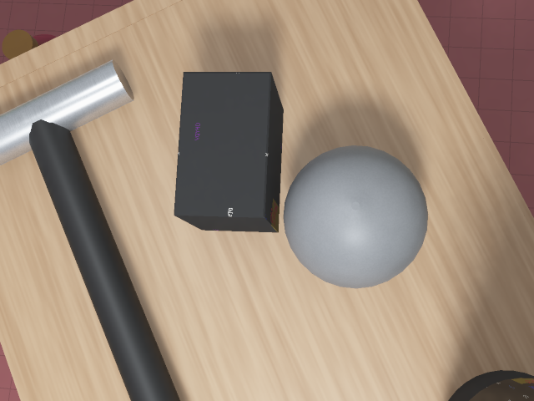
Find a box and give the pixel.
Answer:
[229, 152]

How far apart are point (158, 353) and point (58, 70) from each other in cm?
19.1

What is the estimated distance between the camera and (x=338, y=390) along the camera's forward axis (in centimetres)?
36.9

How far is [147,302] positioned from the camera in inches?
15.34

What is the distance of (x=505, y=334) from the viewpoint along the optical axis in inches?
14.28

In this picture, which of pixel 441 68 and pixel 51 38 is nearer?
pixel 441 68

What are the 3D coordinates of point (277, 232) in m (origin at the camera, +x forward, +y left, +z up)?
(0.387, -0.006, -0.019)

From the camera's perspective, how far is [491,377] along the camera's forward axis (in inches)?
13.48

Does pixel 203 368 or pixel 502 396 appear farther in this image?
pixel 203 368

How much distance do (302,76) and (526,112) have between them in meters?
0.404

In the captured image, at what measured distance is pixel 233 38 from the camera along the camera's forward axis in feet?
1.344

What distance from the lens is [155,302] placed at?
38.9 centimetres

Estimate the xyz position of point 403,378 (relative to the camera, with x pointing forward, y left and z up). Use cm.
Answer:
(36.5, -7.6, -9.8)

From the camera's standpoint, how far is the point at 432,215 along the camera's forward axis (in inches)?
14.87

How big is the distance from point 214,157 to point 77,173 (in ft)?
0.334

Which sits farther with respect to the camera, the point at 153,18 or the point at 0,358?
the point at 0,358

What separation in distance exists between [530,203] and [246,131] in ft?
1.529

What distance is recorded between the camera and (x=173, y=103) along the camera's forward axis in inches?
16.04
